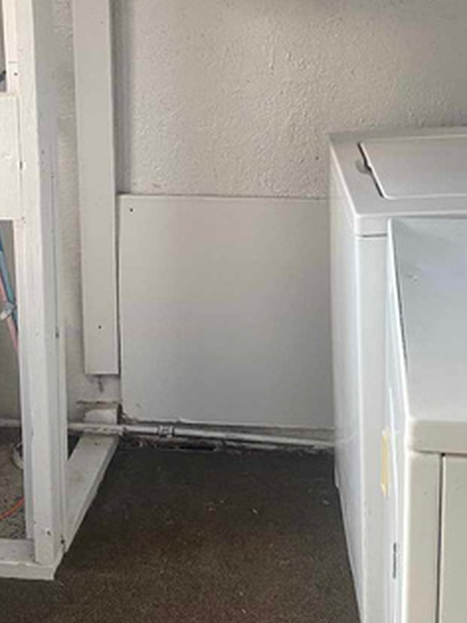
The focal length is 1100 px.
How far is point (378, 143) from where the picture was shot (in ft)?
7.53

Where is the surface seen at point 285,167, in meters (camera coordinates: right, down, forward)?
(0.12, -0.34, 2.54)

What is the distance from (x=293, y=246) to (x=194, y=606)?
0.84 meters

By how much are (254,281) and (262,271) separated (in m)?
0.03

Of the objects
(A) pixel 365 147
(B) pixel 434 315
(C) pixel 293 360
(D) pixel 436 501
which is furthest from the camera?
(C) pixel 293 360

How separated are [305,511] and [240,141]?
2.80 ft

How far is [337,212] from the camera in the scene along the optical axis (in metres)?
2.21

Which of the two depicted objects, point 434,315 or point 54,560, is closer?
point 434,315

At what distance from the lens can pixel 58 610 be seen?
7.31ft

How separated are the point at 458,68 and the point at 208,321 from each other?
2.76ft

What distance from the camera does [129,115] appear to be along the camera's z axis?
8.35ft

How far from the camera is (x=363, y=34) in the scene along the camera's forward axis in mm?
2416

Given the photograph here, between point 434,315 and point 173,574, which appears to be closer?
point 434,315

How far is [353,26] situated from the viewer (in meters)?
2.41

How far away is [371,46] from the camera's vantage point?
2423mm

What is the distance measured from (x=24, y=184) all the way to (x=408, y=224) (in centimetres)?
76

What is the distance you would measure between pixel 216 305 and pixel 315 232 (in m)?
0.30

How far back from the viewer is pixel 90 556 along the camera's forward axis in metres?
2.38

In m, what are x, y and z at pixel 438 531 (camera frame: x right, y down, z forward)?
(0.20, 0.21, 1.09)

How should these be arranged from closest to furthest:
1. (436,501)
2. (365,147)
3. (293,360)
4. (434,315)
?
(436,501) → (434,315) → (365,147) → (293,360)

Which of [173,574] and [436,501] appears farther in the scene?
[173,574]

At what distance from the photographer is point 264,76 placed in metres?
2.47

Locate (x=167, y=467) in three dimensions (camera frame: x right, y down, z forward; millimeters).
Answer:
(-160, 372, 2711)
